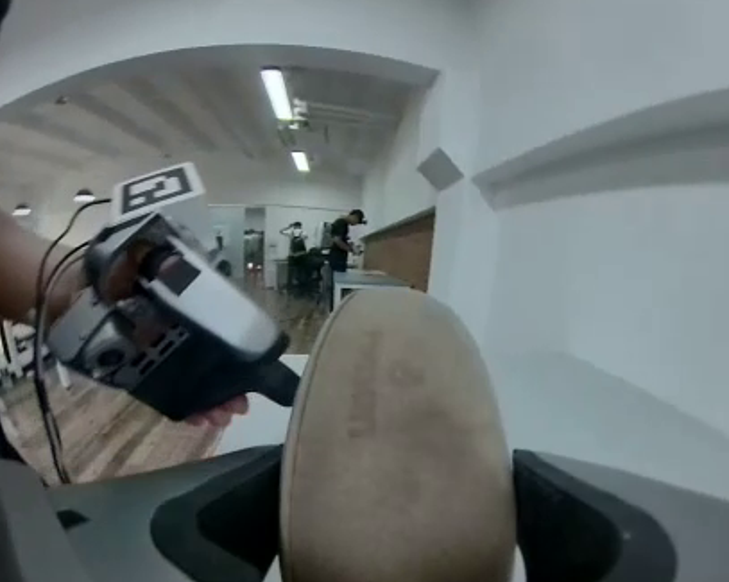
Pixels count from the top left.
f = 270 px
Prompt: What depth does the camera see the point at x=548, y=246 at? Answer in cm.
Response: about 96.8 centimetres

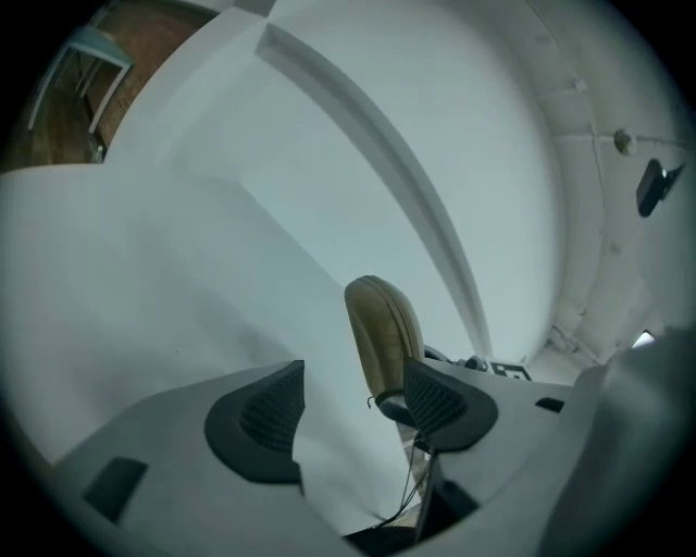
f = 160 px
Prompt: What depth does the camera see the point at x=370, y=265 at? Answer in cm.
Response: about 103.8 centimetres

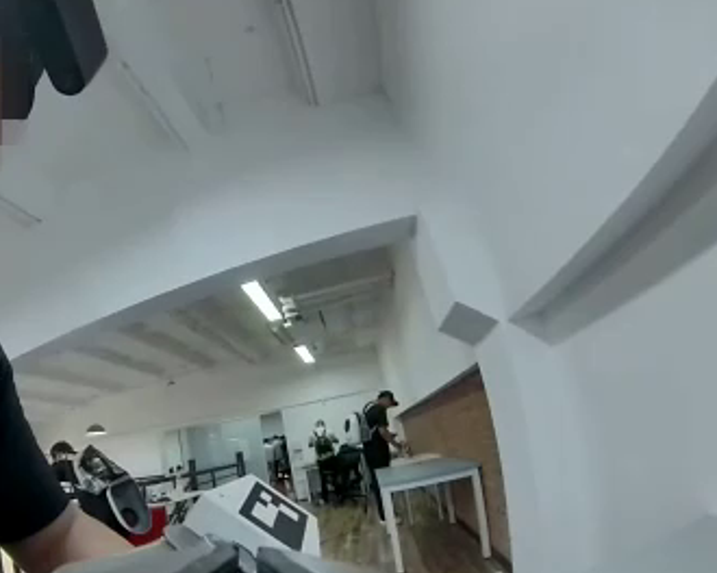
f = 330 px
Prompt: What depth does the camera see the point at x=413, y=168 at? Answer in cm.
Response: about 198.1 centimetres

